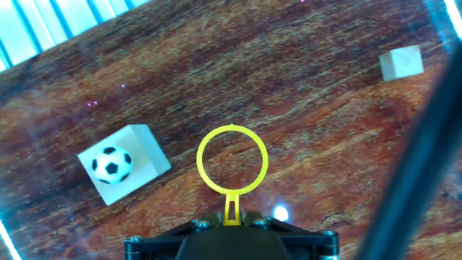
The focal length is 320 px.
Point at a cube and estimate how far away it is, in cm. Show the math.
Pixel: (401, 64)
Opposite edges: (398, 48), (404, 76)
Span in pixels = sqrt((404 - 398)^2 + (76 - 48)^2) = 29 px
Real span: about 3.1 cm
Distance = focal length * real span / span in pixels = 320 * 3.1 / 29 = 34.2 cm
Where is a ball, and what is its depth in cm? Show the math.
Pixel: (112, 162)
Opposite edges: (98, 179), (126, 151)
Span in pixels = sqrt((126 - 98)^2 + (179 - 151)^2) = 40 px
Real span: about 3.4 cm
Distance = focal length * real span / span in pixels = 320 * 3.4 / 40 = 27.2 cm
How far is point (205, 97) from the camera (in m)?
0.383
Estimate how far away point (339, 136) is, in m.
0.382
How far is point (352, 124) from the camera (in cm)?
38.1
